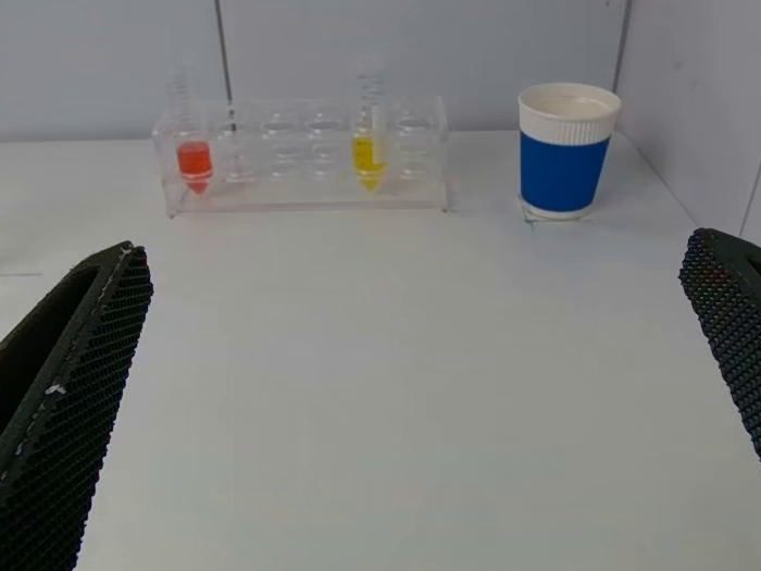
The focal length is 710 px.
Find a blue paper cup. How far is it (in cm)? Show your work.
Location: (566, 108)
Opposite edges: (569, 84), (569, 218)
Size in pixels = 218 - 84 = 134 px
Actual size ≈ 10.8 cm
Distance from the camera = focal length · actual size / size in pixels = 710 · 10.8 / 134 = 57.2 cm
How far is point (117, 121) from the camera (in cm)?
74.8
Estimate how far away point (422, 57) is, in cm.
71.1
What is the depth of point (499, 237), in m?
0.552
